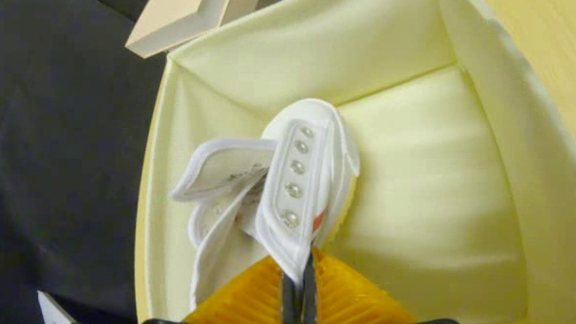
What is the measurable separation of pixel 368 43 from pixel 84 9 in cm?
83.8

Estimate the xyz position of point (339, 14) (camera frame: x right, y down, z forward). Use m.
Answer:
(0.029, -0.095, 0.159)

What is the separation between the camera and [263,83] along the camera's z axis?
0.753ft

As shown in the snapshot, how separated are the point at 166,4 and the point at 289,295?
0.432m

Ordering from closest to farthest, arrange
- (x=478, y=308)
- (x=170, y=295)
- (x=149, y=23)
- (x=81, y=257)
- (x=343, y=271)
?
(x=343, y=271), (x=170, y=295), (x=478, y=308), (x=149, y=23), (x=81, y=257)

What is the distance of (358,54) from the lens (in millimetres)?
197

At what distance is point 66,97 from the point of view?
0.659 m

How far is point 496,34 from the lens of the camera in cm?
9.5

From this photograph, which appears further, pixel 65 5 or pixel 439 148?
pixel 65 5

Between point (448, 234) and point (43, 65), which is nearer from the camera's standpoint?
point (448, 234)

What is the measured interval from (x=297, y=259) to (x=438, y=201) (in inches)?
5.50

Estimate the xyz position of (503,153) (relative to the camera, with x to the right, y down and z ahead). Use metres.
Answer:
(0.150, 0.000, 0.184)

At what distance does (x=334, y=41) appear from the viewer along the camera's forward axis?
183 millimetres

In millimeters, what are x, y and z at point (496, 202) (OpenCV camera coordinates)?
(149, 41, 192)

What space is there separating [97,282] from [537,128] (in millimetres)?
1071

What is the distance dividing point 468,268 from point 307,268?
141 mm

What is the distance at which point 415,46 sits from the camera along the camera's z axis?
19.1 centimetres

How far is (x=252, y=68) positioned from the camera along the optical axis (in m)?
0.212

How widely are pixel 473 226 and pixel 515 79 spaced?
0.460 ft

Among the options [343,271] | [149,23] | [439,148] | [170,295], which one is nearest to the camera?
[343,271]

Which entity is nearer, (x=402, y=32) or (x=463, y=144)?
(x=402, y=32)

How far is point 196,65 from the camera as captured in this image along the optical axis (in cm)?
20.6

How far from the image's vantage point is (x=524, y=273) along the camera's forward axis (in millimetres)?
163
